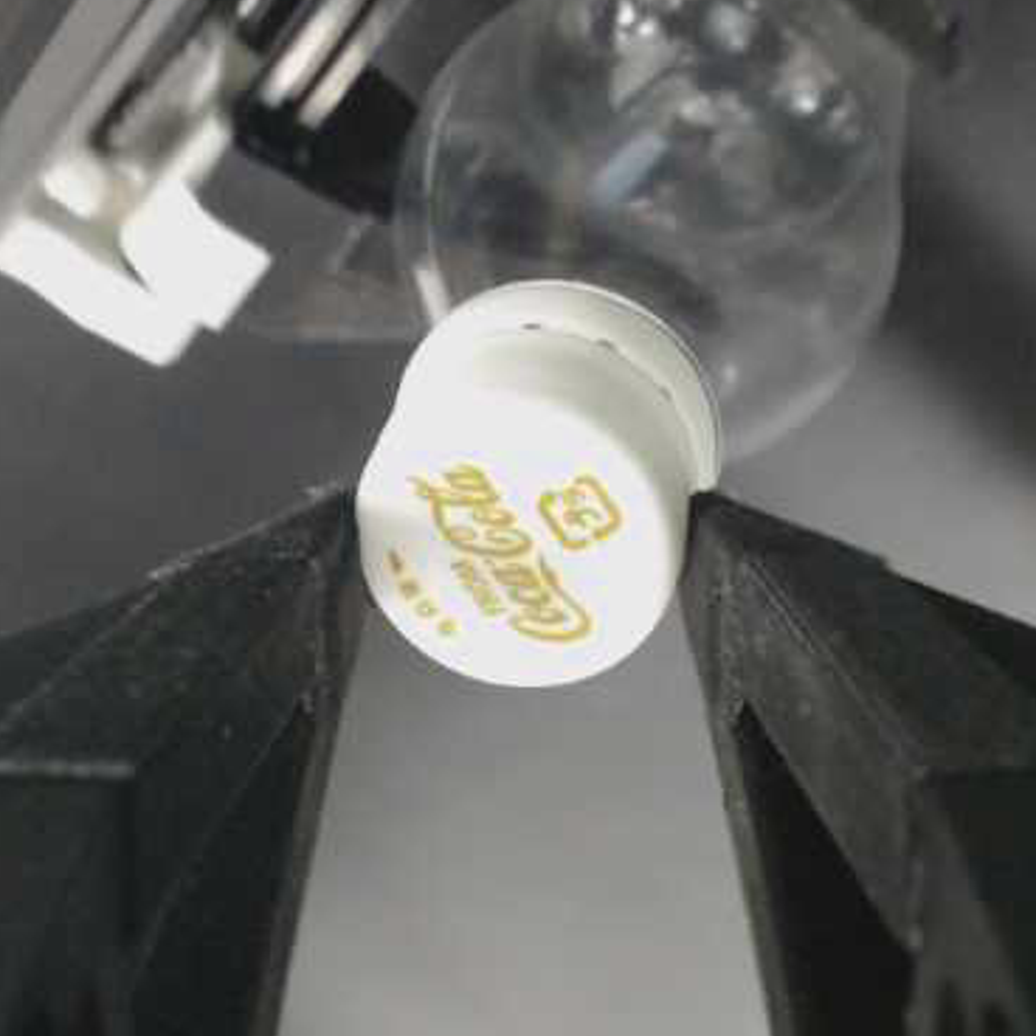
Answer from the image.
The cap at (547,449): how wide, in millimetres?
About 27 millimetres.
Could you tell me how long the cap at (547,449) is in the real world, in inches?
About 1.5 inches.
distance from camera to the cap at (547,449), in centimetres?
About 15.6 centimetres.
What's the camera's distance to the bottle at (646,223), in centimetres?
About 22.2 centimetres.
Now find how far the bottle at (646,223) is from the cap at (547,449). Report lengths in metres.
About 0.073 metres.
